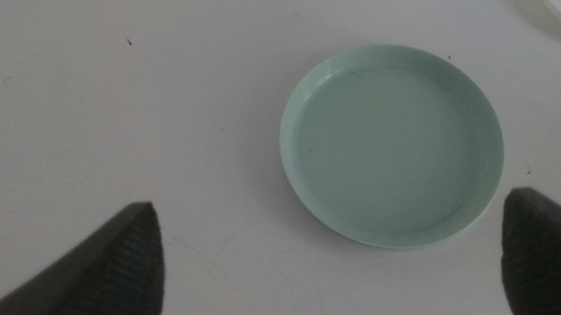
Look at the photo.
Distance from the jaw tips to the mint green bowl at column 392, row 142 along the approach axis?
36cm
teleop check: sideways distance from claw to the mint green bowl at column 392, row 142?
Right 6cm
